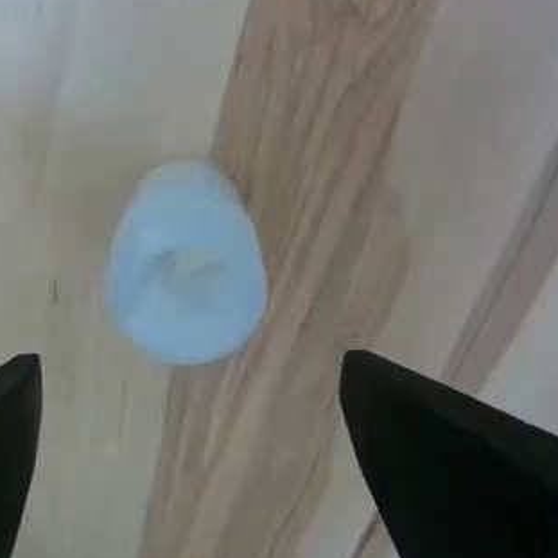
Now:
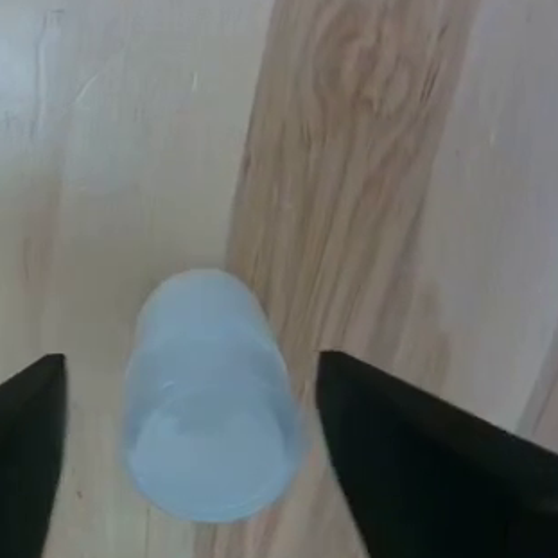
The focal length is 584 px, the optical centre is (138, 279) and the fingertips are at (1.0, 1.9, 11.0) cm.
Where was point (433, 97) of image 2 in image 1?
[417, 9]
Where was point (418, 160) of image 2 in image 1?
[398, 69]
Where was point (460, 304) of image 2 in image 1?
[424, 207]
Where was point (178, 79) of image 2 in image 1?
out of view
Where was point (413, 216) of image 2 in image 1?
[389, 122]
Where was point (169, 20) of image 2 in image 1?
out of view
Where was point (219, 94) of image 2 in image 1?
out of view
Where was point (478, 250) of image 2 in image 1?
[445, 158]
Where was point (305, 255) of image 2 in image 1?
[287, 151]
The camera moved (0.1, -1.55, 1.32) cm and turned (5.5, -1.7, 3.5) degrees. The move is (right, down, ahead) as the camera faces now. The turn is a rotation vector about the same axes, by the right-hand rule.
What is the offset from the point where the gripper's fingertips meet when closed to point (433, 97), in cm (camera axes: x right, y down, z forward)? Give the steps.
Match in image 1: (417, 9)
Lens distortion: small
Without the rotation = (417, 9) rotated by (-5.5, 1.7, -3.5) degrees = (412, 55)
Shift in y = 55 − 97 = -42 px
Pixels from centre = 55 − 279 = -224 px
Depth = (focal length × move down − pixels from centre × move ahead) ÷ shift = (584 × (-1.55) − (-224) × 1.32) ÷ (-42) = (-905.2 − (-295.68)) ÷ (-42) = -609.52 ÷ (-42) = 14.5 cm
Right of the camera = (x − centre x) × depth ÷ focal length = (433 − 138) × 14.5 ÷ 584 = 7.3 cm
Down from the camera = (y − centre y) × depth ÷ focal length = (97 − 279) × 14.5 ÷ 584 = -4.5 cm
Offset = (right, down, depth) − fingertips = (7.3, -4.5, 14.5) − (1.0, 1.9, 11.0) = (6.3, -6.4, 3.5) cm
Is that point where the fingertips would close? no
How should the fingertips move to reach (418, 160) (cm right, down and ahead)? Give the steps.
Match in image 1: (398, 69)
Lens distortion: small
Without the rotation = (398, 69) rotated by (-5.5, 1.7, -3.5) degrees = (399, 113)
Shift in y = 113 − 160 = -47 px
Pixels from centre = 113 − 279 = -166 px
Depth = (focal length × move down − pixels from centre × move ahead) ÷ shift = (584 × (-1.55) − (-166) × 1.32) ÷ (-47) = (-905.2 − (-219.12)) ÷ (-47) = -686.08 ÷ (-47) = 14.6 cm
Right of the camera = (x − centre x) × depth ÷ focal length = (418 − 138) × 14.6 ÷ 584 = 7.0 cm
Down from the camera = (y − centre y) × depth ÷ focal length = (160 − 279) × 14.6 ÷ 584 = -3.0 cm
Offset = (right, down, depth) − fingertips = (7.0, -3.0, 14.6) − (1.0, 1.9, 11.0) = (6.0, -4.9, 3.6) cm
Is that point where the fingertips would close? no
